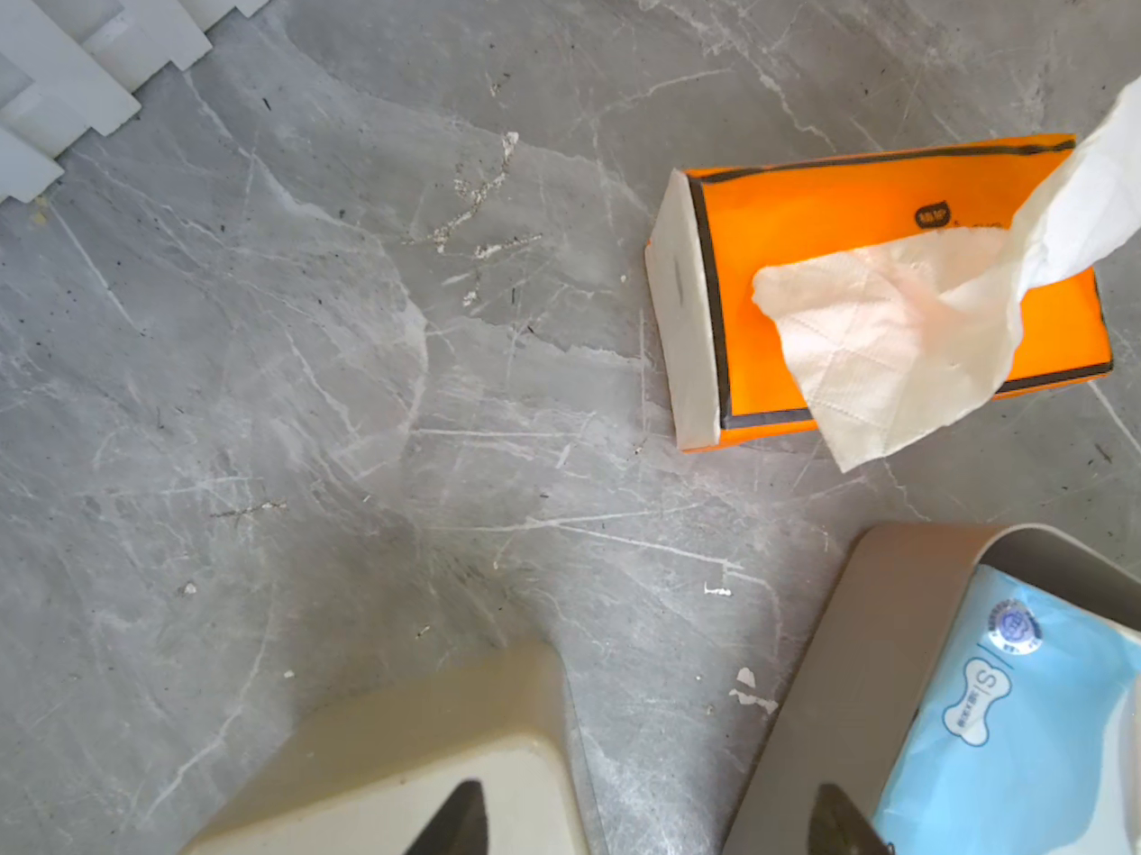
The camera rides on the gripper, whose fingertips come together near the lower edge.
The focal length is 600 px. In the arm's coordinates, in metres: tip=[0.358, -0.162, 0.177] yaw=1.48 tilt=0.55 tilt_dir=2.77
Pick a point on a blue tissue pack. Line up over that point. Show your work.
Blue tissue pack: at (991, 786)
Going straight down, the gripper lands at: (574, 623)
Error right in the picture ≈ 0.119 m
Error up in the picture ≈ -0.032 m
Picture right, in the arm's axes = (cos(yaw), sin(yaw)) = (cos(1.48), sin(1.48)) = (0.091, 0.996)
Picture up, in the arm's axes = (-sin(yaw), cos(yaw)) = (-0.996, 0.091)
Move = error right × picture right + error up × picture up = 0.119 × (0.091, 0.996) + (-0.032) × (-0.996, 0.091) = (0.043, 0.116) m
New position = tip + move = (0.358, -0.162) + (0.043, 0.116) = (0.401, -0.046) m
Distance to move = √(0.043² + 0.116²) = 0.124 m
Lined up before the move (within 0.02 m)? 0.124 ≥ 0.02, so no
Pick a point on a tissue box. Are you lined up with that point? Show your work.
Tissue box: at (739, 219)
Going straight down, the gripper lands at: (574, 623)
Error right in the picture ≈ 0.049 m
Error up in the picture ≈ 0.135 m
Picture right, in the arm's axes = (cos(yaw), sin(yaw)) = (cos(1.48), sin(1.48)) = (0.091, 0.996)
Picture up, in the arm's axes = (-sin(yaw), cos(yaw)) = (-0.996, 0.091)
Move = error right × picture right + error up × picture up = 0.049 × (0.091, 0.996) + 0.135 × (-0.996, 0.091) = (-0.130, 0.061) m
New position = tip + move = (0.358, -0.162) + (-0.130, 0.061) = (0.228, -0.101) m
Distance to move = √((-0.130)² + 0.061²) = 0.144 m
Lined up (within 0.02 m)? 0.144 ≥ 0.02, so no
